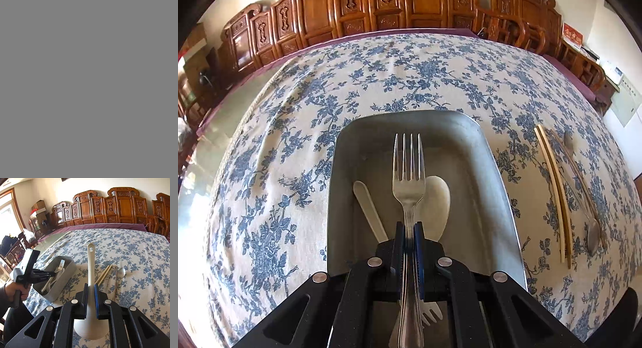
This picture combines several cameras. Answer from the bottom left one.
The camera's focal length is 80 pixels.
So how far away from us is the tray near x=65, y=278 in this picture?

313 millimeters

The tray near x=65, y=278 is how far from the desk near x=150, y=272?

348 millimeters

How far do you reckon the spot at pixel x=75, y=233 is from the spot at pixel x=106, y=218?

741 millimeters

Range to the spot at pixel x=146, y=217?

767 millimeters

